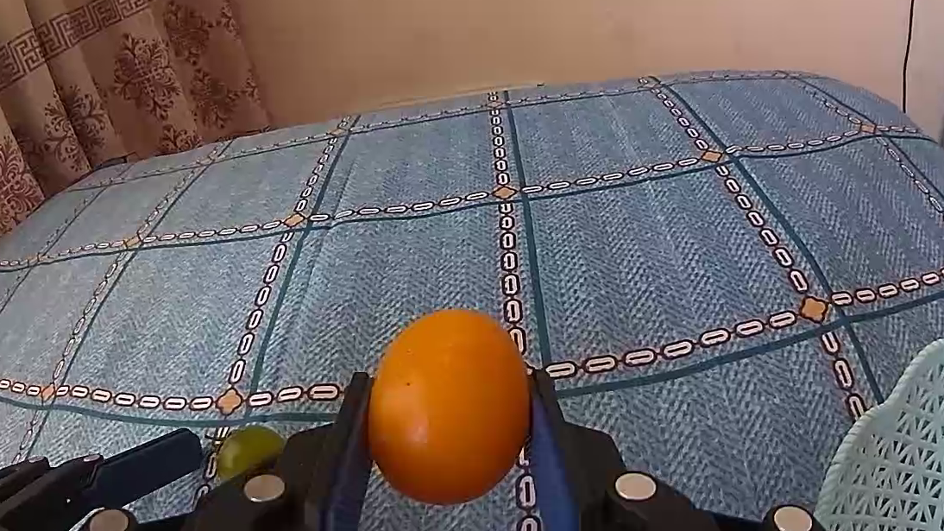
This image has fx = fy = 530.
Hey, how wide's the orange at (452, 392)? No need to be exact. Tell me briefly.
Probably around 33 mm.
Who's farther from the camera here, the orange at (452, 392) or the green fruit at (246, 446)? Answer in a sentence.
It's the green fruit.
